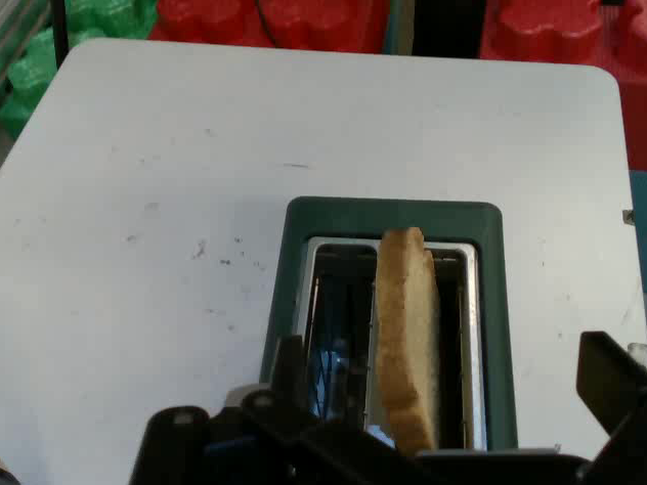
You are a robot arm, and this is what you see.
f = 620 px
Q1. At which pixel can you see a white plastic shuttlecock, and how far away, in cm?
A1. This photo doesn't show any white plastic shuttlecock.

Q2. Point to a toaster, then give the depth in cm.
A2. <391, 213>, 35.7 centimetres

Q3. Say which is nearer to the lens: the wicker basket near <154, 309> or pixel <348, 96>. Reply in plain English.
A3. I don't see the wicker basket anywhere in the frame.

